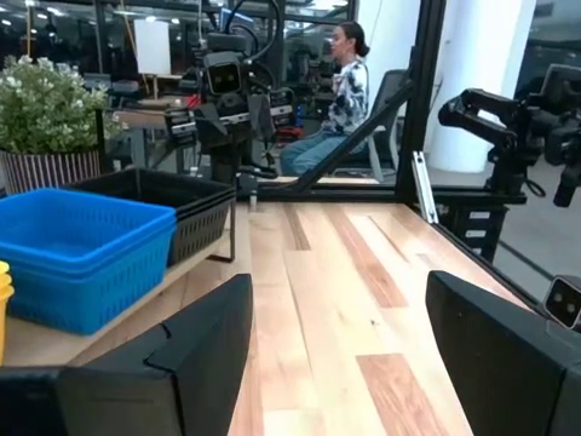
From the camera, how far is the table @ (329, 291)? 46.7 centimeters.
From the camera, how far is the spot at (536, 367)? 6.2 centimeters.
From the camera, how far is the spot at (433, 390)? 32.4 centimeters.
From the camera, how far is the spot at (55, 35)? 376.9 centimeters.
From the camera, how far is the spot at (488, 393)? 7.5 centimeters.
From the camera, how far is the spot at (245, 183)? 75.9 centimeters.
